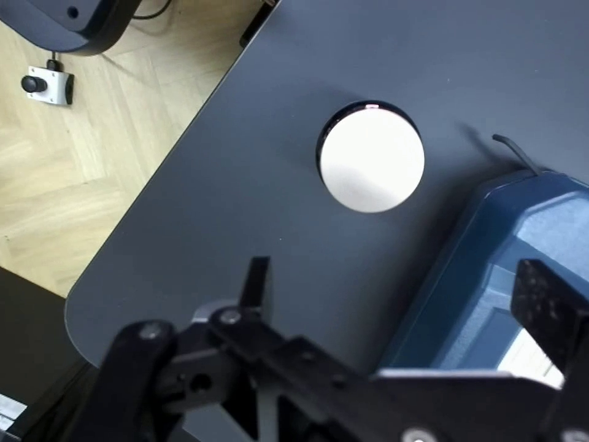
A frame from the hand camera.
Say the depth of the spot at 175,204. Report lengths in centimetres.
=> 37.5 centimetres.
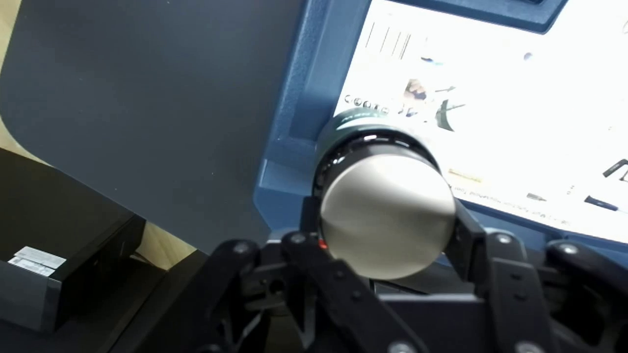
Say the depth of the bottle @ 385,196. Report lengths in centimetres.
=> 14.0 centimetres.
